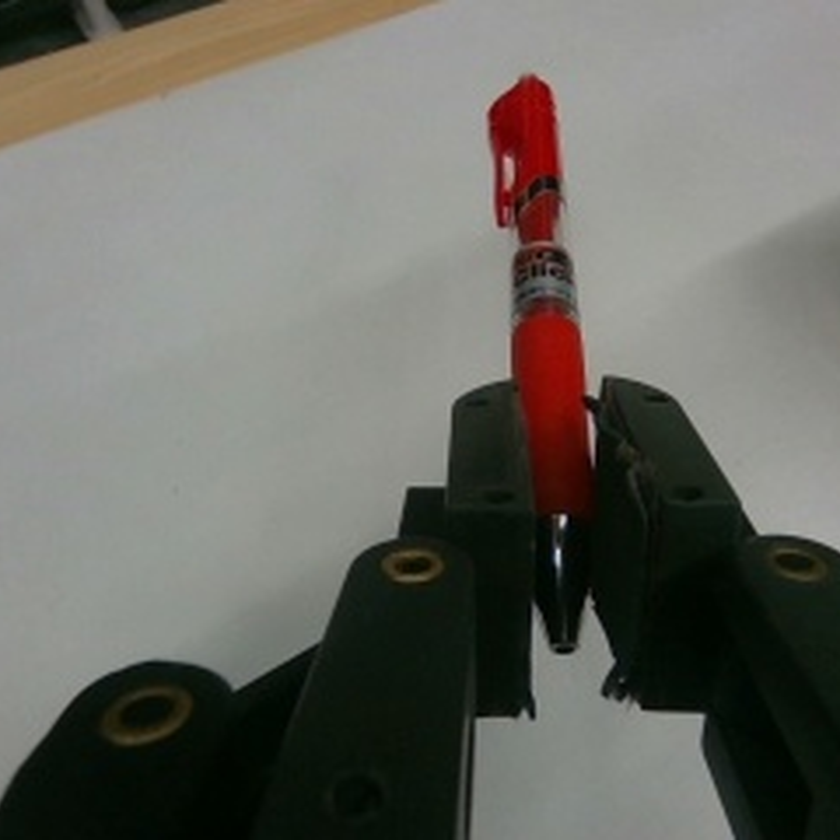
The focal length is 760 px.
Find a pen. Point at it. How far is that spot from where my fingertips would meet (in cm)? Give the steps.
Where the fingertips would meet: pixel (551, 471), depth: about 11.4 cm
Pen: pixel (565, 425), depth: about 10.8 cm
Ahead = object depth - fingertip depth = 10.8 - 11.4 = -0.6 cm
Right of the fingertips: about 0.2 cm
Down from the fingertips: about -0.7 cm
Straight-line distance = sqrt(ahead^2 + right^2 + down^2) = sqrt((-0.6)^2 + 0.2^2 + (-0.7)^2) = 0.9 cm
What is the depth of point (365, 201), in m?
0.274
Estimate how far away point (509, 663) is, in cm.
8.1
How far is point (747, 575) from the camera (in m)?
0.071
